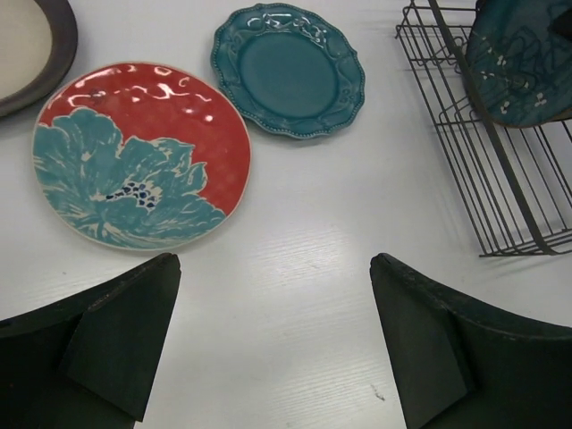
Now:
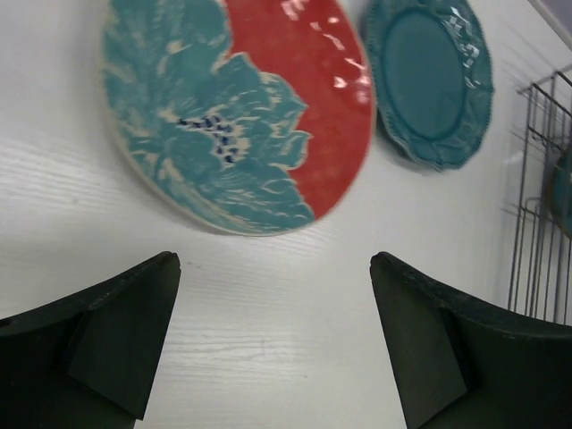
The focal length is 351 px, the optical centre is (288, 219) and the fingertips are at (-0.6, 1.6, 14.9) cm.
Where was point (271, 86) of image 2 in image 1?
[161, 146]
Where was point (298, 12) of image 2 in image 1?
[160, 92]
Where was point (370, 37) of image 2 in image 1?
[220, 76]
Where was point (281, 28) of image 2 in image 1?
[152, 107]
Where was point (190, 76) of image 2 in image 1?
[103, 167]
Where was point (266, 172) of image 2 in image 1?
[181, 201]
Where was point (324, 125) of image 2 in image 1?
[212, 151]
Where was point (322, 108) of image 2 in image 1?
[205, 141]
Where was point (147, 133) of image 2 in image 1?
[87, 214]
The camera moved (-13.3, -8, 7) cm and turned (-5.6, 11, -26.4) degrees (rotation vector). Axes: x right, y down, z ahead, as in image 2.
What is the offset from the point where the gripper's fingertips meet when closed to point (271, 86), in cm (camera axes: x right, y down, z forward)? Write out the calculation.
Match in image 1: (161, 146)
Lens distortion: small
With the camera's turn undone = (161, 146) rotated by (5.6, -11, 26.4) degrees = (136, 31)
Shift in x = 136 − 271 = -135 px
Pixels from centre = 136 − 288 = -152 px
Depth = (focal length × move right − pixels from centre × move ahead) ÷ shift = (351 × (-13.3) − (-152) × 7) ÷ (-135) = (-4668.3 − (-1064)) ÷ (-135) = -3604.3 ÷ (-135) = 26.7 cm
Right of the camera = (x − centre x) × depth ÷ focal length = (271 − 288) × 26.7 ÷ 351 = -1.3 cm
Down from the camera = (y − centre y) × depth ÷ focal length = (86 − 219) × 26.7 ÷ 351 = -10.1 cm
From the fingertips = (right, down, depth) − fingertips = (-1.3, -10.1, 26.7) − (-0.6, 1.6, 14.9) = (-0.7, -11.7, 11.8) cm
Between the fingers? no
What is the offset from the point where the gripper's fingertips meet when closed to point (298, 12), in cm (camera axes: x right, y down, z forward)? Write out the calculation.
Match in image 1: (160, 92)
Lens distortion: small
With the camera's turn undone = (160, 92) rotated by (5.6, -11, 26.4) degrees = (161, -26)
Shift in x = 161 − 298 = -137 px
Pixels from centre = 161 − 288 = -127 px
Depth = (focal length × move right − pixels from centre × move ahead) ÷ shift = (351 × (-13.3) − (-127) × 7) ÷ (-137) = (-4668.3 − (-889)) ÷ (-137) = -3779.3 ÷ (-137) = 27.6 cm
Right of the camera ≈ 0.8 cm
Down from the camera ≈ -16.5 cm
From the fingertips = (right, down, depth) − fingertips = (0.8, -16.5, 27.6) − (-0.6, 1.6, 14.9) = (1.4, -18.1, 12.7) cm
Between the fingers? no
